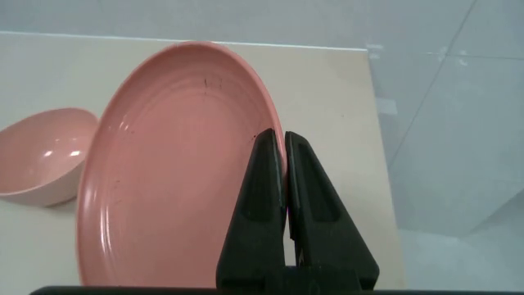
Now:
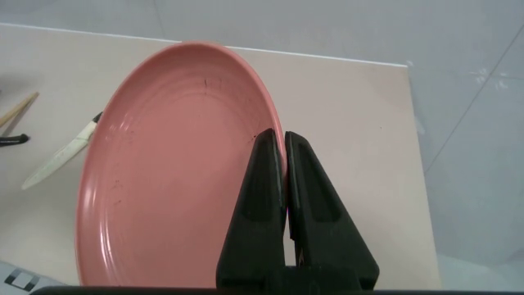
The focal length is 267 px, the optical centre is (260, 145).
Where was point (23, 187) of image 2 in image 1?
out of view
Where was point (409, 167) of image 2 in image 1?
[372, 153]
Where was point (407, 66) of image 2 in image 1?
[367, 50]
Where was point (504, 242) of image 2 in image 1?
[471, 214]
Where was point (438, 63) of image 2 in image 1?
[397, 45]
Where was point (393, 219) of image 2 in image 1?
[357, 209]
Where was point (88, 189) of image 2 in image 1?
moved
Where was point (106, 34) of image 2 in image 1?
[48, 32]
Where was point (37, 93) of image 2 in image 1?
out of view
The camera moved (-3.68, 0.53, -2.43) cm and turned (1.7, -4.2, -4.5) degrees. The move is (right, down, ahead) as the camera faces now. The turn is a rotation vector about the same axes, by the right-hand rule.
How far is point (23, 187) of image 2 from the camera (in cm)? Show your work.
Same point in image 1: out of view, so can't triangulate
Depth ~ 40.8 cm
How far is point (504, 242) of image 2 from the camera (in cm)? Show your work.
Same point in image 1: (471, 214)
Lens distortion: small
Without the rotation = (471, 214) rotated by (-1.7, 4.2, 4.5) degrees = (500, 246)
Parallax in x = 500 - 504 = -4 px, too small to triangulate
Depth ~ 94.0 cm
